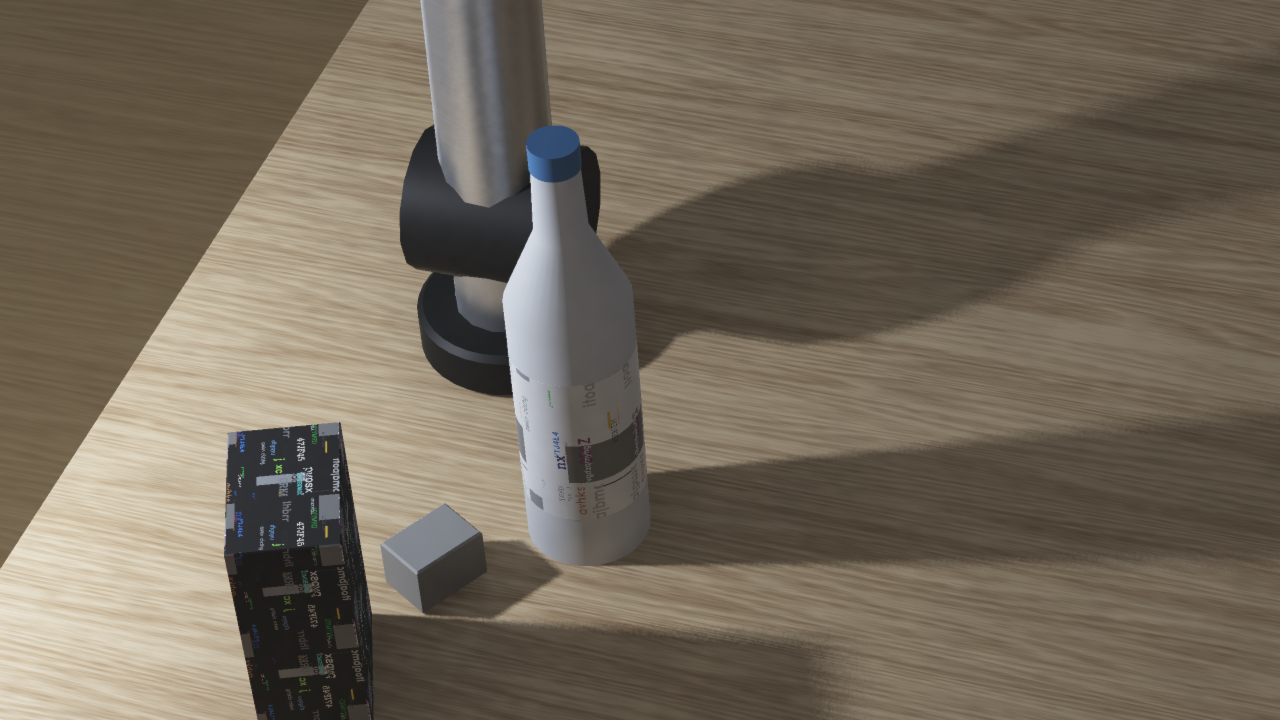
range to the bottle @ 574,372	1.9 m
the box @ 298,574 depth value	1.8 m
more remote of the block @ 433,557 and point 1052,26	point 1052,26
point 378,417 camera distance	2.1 m
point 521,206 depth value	2.0 m
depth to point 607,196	2.3 m
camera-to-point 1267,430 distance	2.0 m
